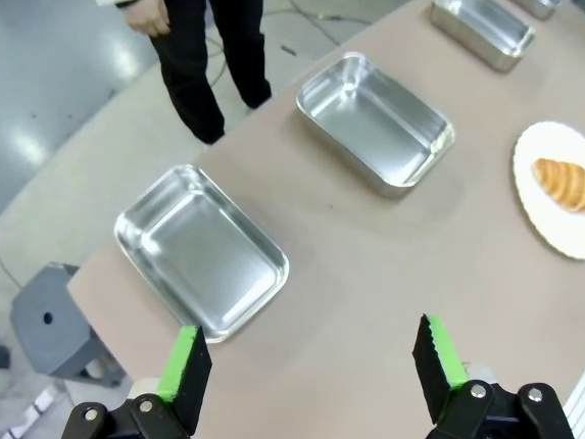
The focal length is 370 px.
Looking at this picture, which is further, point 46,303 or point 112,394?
point 112,394

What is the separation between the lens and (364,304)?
1.364 feet

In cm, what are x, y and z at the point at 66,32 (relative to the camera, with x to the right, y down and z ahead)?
(-142.1, -121.0, 183.4)

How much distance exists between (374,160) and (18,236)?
168.9cm

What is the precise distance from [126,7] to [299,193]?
0.579 m

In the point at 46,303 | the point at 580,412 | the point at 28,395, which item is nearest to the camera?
the point at 580,412

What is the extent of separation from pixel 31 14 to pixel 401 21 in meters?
2.800

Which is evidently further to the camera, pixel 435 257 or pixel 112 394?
pixel 112 394

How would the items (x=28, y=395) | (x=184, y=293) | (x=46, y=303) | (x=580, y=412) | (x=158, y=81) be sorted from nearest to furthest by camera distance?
(x=184, y=293) < (x=580, y=412) < (x=46, y=303) < (x=28, y=395) < (x=158, y=81)

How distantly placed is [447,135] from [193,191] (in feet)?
1.072

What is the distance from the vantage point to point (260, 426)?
0.369m

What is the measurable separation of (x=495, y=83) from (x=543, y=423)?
0.600 metres

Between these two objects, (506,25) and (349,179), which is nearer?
(349,179)

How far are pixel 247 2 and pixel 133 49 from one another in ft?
3.597

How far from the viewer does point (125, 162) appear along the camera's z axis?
151.2cm

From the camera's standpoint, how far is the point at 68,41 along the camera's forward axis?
70.95 inches

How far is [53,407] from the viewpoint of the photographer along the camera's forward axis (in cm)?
112.2

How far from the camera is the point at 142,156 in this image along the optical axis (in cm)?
151.6

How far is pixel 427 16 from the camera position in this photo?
57.4 cm

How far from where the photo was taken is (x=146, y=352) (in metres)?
0.395

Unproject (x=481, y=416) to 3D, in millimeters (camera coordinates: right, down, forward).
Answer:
(50, 51, 78)

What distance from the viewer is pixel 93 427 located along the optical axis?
78 mm

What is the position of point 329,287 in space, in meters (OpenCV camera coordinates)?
(0.043, 0.079, 0.423)
